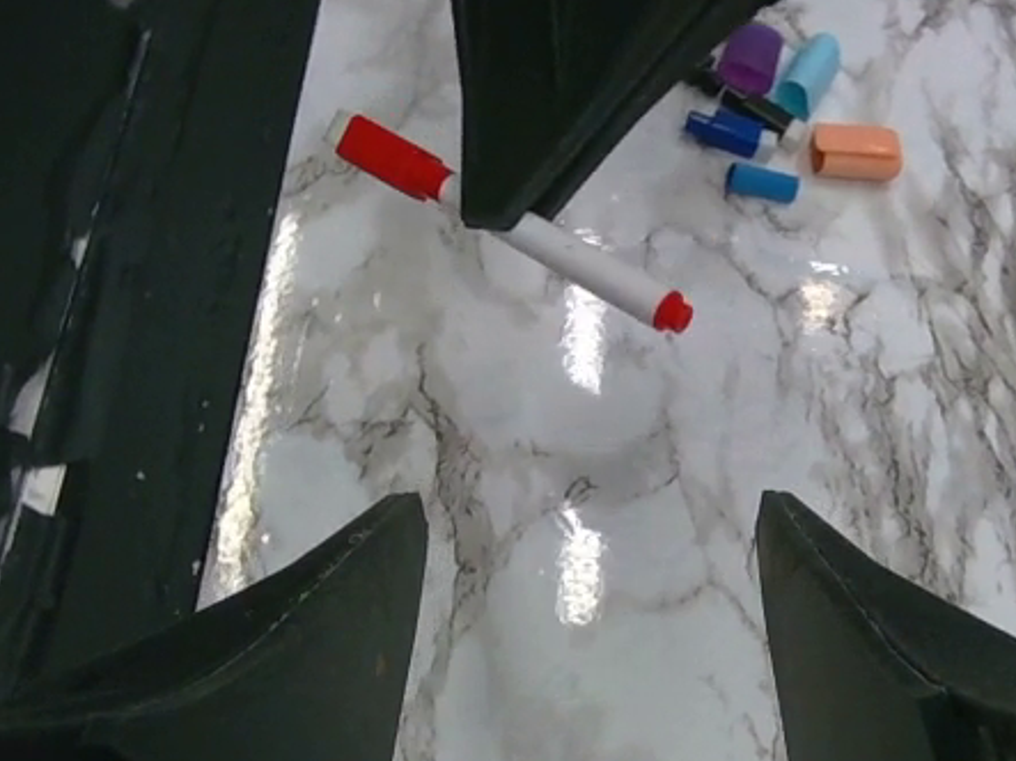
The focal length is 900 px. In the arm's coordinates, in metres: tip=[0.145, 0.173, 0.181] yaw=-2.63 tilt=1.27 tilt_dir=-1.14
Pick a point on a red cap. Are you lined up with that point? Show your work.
Red cap: pixel (368, 145)
Where the gripper would land if lowered vertically: (489, 645)
Offset right in the picture ≈ -0.046 m
Offset up in the picture ≈ 0.105 m
Picture right, in the arm's axes = (cos(yaw), sin(yaw)) = (cos(-2.63), sin(-2.63)) = (-0.872, -0.490)
Picture up, in the arm's axes = (-sin(yaw), cos(yaw)) = (0.490, -0.872)
Move = offset right * picture right + offset up * picture up = -0.046 * (-0.872, -0.490) + 0.105 * (0.490, -0.872) = (0.092, -0.069) m
Goal = tip + move = (0.145, 0.173) + (0.092, -0.069) = (0.237, 0.104) m
Distance to move = sqrt(0.092^2 + (-0.069)^2) = 0.115 m
Lined up (within 0.02 m)? 0.115 >= 0.02, so no
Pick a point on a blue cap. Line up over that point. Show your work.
Blue cap: pixel (748, 179)
Where the gripper would land if lowered vertically: (489, 645)
Offset right in the picture ≈ 0.102 m
Offset up in the picture ≈ 0.194 m
Picture right, in the arm's axes = (cos(yaw), sin(yaw)) = (cos(-2.63), sin(-2.63)) = (-0.872, -0.490)
Picture up, in the arm's axes = (-sin(yaw), cos(yaw)) = (0.490, -0.872)
Move = offset right * picture right + offset up * picture up = 0.102 * (-0.872, -0.490) + 0.194 * (0.490, -0.872) = (0.006, -0.219) m
Goal = tip + move = (0.145, 0.173) + (0.006, -0.219) = (0.151, -0.046) m
Distance to move = sqrt(0.006^2 + (-0.219)^2) = 0.219 m
Lined up to begin with (within 0.02 m)? 0.219 >= 0.02, so no
